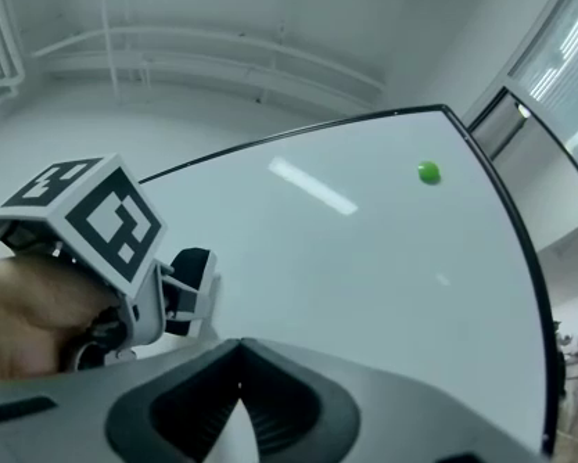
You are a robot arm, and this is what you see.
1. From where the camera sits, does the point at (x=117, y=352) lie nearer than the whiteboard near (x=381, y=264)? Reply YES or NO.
YES.
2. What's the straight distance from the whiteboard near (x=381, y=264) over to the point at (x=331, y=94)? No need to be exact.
Roughly 81in.
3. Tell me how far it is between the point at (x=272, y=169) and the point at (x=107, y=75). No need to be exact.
Roughly 92in.
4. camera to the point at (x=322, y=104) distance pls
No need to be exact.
Roughly 74in.
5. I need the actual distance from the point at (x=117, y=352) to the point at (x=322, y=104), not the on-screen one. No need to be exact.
Roughly 88in.
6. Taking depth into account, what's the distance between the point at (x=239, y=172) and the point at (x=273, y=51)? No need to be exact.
Roughly 75in.
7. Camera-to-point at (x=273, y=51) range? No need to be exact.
Roughly 61in.
